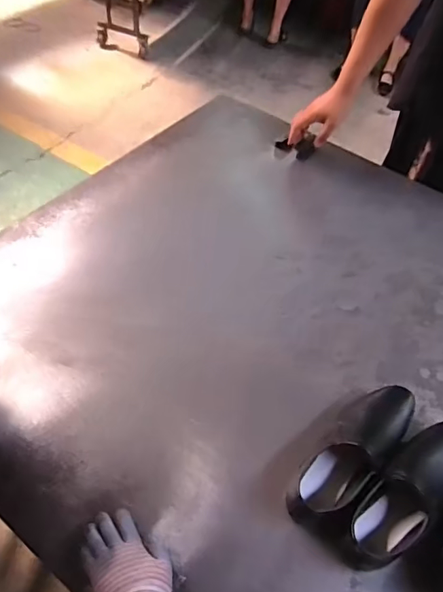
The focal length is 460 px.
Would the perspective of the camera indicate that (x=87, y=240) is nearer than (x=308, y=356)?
No

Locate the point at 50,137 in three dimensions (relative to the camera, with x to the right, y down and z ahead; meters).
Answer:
(-0.865, -0.774, 2.396)

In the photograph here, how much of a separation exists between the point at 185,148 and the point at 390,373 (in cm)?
79.0

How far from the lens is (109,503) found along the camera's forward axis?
654 mm

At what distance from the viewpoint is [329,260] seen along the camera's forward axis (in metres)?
1.05

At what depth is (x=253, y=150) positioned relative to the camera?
1.28 meters

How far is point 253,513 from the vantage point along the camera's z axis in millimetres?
665

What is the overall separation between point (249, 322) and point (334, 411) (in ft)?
0.77

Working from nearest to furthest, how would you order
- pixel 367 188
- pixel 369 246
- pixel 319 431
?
pixel 319 431
pixel 369 246
pixel 367 188

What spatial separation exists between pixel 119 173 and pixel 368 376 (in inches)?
30.70

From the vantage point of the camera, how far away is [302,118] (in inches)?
47.94

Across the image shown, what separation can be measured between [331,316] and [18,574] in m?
1.13

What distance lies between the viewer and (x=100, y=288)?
35.54 inches

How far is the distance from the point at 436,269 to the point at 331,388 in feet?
1.42

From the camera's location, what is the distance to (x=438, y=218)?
1.16 meters

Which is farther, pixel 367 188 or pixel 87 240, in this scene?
pixel 367 188

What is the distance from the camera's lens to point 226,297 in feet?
3.07

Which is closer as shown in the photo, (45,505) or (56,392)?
(45,505)

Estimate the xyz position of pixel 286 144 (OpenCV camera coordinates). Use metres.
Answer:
(0.162, -0.378, 1.288)

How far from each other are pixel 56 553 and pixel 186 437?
267 millimetres

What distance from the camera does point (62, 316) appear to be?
33.80 inches

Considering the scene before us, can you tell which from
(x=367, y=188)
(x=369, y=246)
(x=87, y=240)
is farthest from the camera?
(x=367, y=188)

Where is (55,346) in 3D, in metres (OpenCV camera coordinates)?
(-0.307, 0.095, 0.818)
